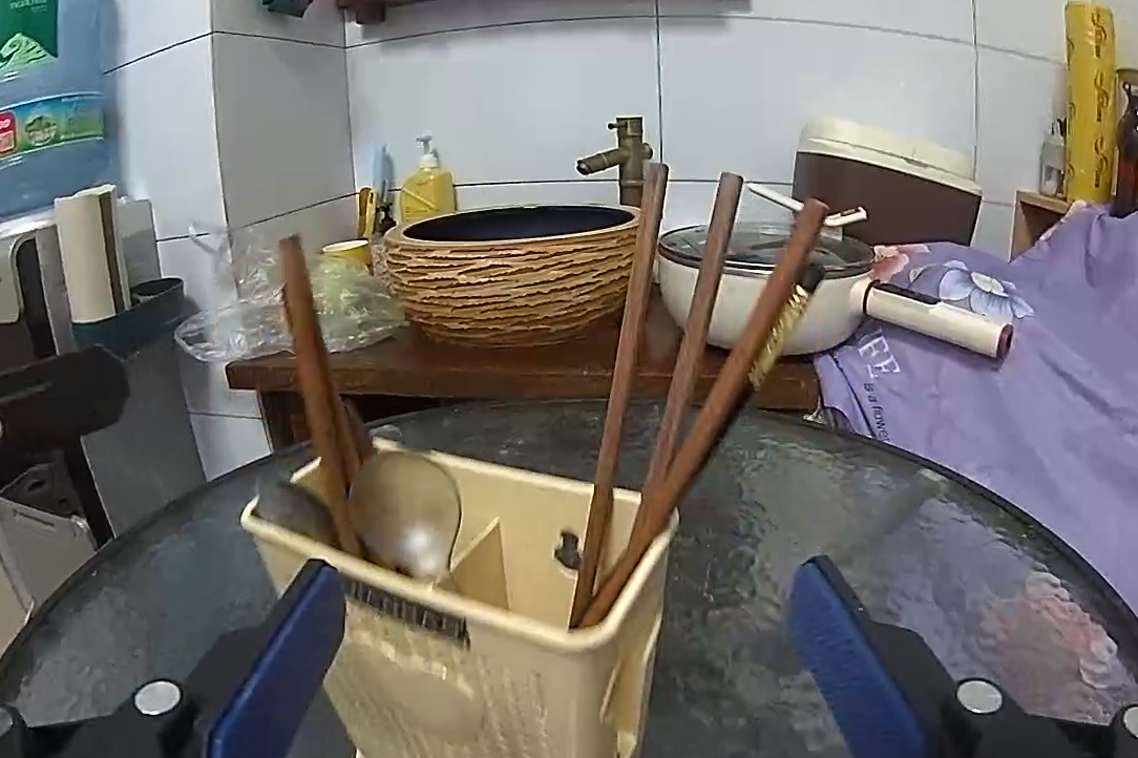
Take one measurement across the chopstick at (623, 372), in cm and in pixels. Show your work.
Actual size ≈ 15.7 cm
Opposite edges: (582, 614), (660, 164)
Apparent size = √((660 - 582)² + (614 - 164)²) = 457 px
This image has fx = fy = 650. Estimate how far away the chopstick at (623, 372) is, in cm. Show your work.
Distance = focal length · actual size / apparent size = 650 · 15.7 / 457 = 22.3 cm
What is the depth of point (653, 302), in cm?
98.2
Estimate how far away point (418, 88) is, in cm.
109.1
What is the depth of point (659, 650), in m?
0.345
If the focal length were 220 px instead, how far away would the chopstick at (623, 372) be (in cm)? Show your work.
Distance = focal length · actual size / apparent size = 220 · 15.7 / 457 = 7.6 cm
